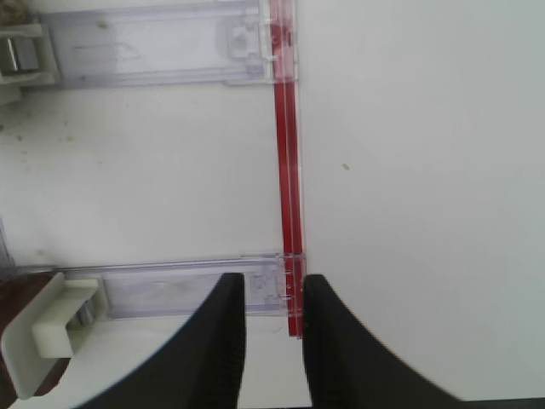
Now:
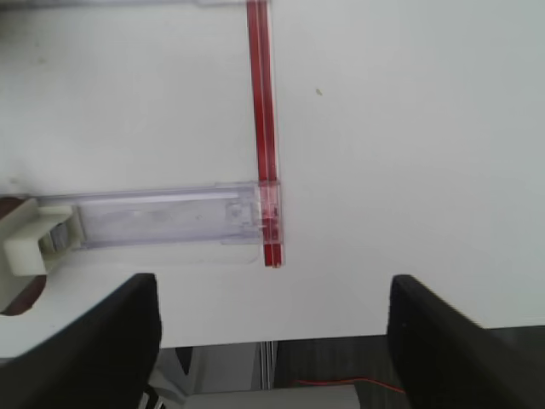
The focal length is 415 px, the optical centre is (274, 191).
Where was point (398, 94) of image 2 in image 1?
[429, 170]
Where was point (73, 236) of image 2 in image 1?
[99, 308]
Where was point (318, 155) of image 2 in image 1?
[346, 229]
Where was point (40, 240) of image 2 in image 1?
[67, 323]
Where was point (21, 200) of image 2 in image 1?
[49, 276]
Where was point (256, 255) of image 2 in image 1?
[281, 326]
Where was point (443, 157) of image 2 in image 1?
[476, 232]
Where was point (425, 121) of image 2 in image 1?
[457, 196]
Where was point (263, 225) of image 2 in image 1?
[287, 297]
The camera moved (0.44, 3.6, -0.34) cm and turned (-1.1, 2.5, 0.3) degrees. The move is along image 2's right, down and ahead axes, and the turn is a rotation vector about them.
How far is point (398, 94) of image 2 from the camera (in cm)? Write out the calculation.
Match in image 1: (429, 170)
Lens distortion: small
Without the rotation = (429, 170) rotated by (1.1, -2.5, -0.3) degrees = (409, 162)
Parallax in y = 162 - 94 = 68 px
Pixels from centre = 162 - 191 = -29 px
Depth = (focal length * move down - pixels from centre * move ahead) / parallax = (415 * 3.6 - (-29) * (-0.34)) / 68 = (1494 - 9.86) / 68 = 1484.14 / 68 = 21.8 cm
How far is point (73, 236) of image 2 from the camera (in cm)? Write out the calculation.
Match in image 1: (99, 308)
Lens distortion: small
Without the rotation = (99, 308) rotated by (1.1, -2.5, -0.3) degrees = (79, 303)
Parallax in y = 303 - 236 = 67 px
Pixels from centre = 303 - 191 = 112 px
Depth = (focal length * move down - pixels from centre * move ahead) / parallax = (415 * 3.6 - 112 * (-0.34)) / 67 = (1494 - (-38.08)) / 67 = 1532.08 / 67 = 22.9 cm
